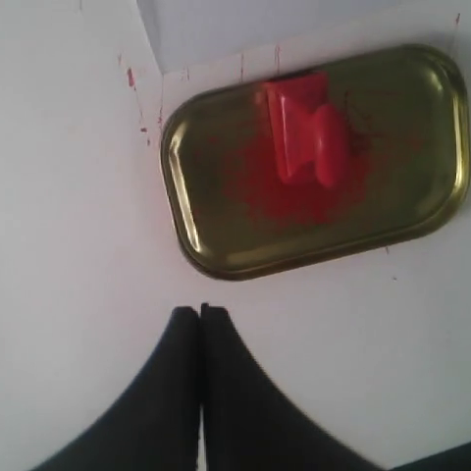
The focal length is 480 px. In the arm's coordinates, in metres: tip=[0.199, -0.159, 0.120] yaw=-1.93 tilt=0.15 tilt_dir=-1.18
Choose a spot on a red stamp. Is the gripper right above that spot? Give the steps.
Red stamp: at (303, 130)
Where the gripper would land: (170, 229)
Gap right in the image ≈ 0.050 m
Gap up in the image ≈ 0.046 m
Image right, in the arm's axes = (cos(yaw), sin(yaw)) = (cos(-1.93), sin(-1.93)) = (-0.352, -0.936)
Image up, in the arm's axes = (-sin(yaw), cos(yaw)) = (0.936, -0.352)
Move = gap right · image right + gap up · image up = 0.050 · (-0.352, -0.936) + 0.046 · (0.936, -0.352) = (0.025, -0.063) m
Goal = tip + move = (0.199, -0.159) + (0.025, -0.063) = (0.224, -0.222) m
Distance to move = √(0.025² + (-0.063)²) = 0.068 m
Lined up (within 0.02 m)? 0.068 ≥ 0.02, so no
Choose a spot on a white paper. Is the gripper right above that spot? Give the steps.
White paper: at (252, 24)
Where the gripper would land: (170, 229)
Gap right in the image ≈ 0.035 m
Gap up in the image ≈ 0.087 m
Image right, in the arm's axes = (cos(yaw), sin(yaw)) = (cos(-1.93), sin(-1.93)) = (-0.352, -0.936)
Image up, in the arm's axes = (-sin(yaw), cos(yaw)) = (0.936, -0.352)
Move = gap right · image right + gap up · image up = 0.035 · (-0.352, -0.936) + 0.087 · (0.936, -0.352) = (0.069, -0.063) m
Goal = tip + move = (0.199, -0.159) + (0.069, -0.063) = (0.268, -0.222) m
Distance to move = √(0.069² + (-0.063)²) = 0.093 m
Lined up (within 0.02 m)? 0.093 ≥ 0.02, so no
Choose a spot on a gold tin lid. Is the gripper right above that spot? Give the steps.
Gold tin lid: at (414, 206)
Where the gripper would land: (170, 229)
Gap right in the image ≈ 0.112 m
Gap up in the image ≈ 0.009 m
Image right, in the arm's axes = (cos(yaw), sin(yaw)) = (cos(-1.93), sin(-1.93)) = (-0.352, -0.936)
Image up, in the arm's axes = (-sin(yaw), cos(yaw)) = (0.936, -0.352)
Move = gap right · image right + gap up · image up = 0.112 · (-0.352, -0.936) + 0.009 · (0.936, -0.352) = (-0.031, -0.108) m
Goal = tip + move = (0.199, -0.159) + (-0.031, -0.108) = (0.168, -0.267) m
Distance to move = √((-0.031)² + (-0.108)²) = 0.112 m
Lined up (within 0.02 m)? 0.112 ≥ 0.02, so no
